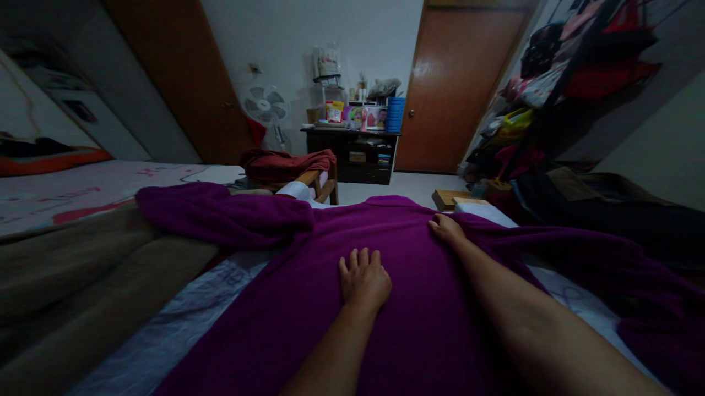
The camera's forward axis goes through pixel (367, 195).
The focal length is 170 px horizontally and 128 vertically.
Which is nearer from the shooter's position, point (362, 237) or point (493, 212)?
point (362, 237)

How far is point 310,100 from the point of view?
5.212 feet

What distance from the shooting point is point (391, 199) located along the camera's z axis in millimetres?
614

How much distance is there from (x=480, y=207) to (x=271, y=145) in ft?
7.940

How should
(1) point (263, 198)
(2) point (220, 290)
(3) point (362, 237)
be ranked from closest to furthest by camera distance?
(2) point (220, 290), (1) point (263, 198), (3) point (362, 237)

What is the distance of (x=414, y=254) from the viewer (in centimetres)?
40.9

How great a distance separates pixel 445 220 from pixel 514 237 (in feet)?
0.494

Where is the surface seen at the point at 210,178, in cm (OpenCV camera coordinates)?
(-85.4, -12.1, 93.2)

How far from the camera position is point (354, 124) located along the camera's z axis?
1559 millimetres

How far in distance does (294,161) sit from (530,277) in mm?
806

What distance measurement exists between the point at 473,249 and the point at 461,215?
0.639 feet

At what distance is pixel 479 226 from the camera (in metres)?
0.468

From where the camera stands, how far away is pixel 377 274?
0.321 metres

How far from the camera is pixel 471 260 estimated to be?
341 mm

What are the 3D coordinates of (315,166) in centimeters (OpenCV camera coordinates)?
(-21.0, -15.8, 69.5)

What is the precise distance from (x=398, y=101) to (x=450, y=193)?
3.455 feet

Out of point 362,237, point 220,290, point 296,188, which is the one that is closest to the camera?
point 220,290

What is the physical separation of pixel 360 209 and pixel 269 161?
435 millimetres

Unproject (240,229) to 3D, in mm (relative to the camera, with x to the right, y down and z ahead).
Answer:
(-219, 78, 294)

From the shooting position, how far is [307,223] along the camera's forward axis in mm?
409

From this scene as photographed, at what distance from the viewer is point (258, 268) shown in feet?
1.148
